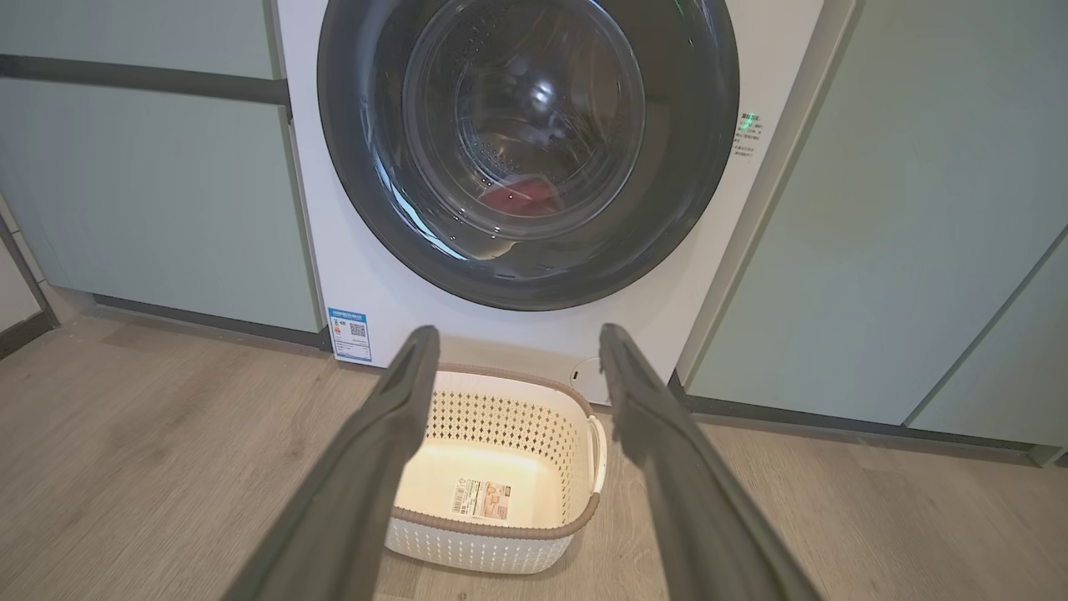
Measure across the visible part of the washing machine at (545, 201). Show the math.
Actual size: about 61.7 cm
Opposite edges: (304, 201), (745, 201)
Size in pixels = 745 - 304 = 441 px
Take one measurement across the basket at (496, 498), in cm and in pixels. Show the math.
Actual size: about 25.3 cm
Opposite edges: (479, 570), (527, 377)
Size in pixels = sqrt((527 - 479)^2 + (570 - 377)^2) = 199 px
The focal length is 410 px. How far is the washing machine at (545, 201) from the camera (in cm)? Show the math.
Distance from the camera = focal length * actual size / size in pixels = 410 * 61.7 / 441 = 57.4 cm
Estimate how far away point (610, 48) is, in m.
0.466
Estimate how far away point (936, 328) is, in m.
0.616
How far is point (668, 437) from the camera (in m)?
0.070
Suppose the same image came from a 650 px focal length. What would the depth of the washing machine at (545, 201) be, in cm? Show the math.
Distance from the camera = focal length * actual size / size in pixels = 650 * 61.7 / 441 = 90.9 cm
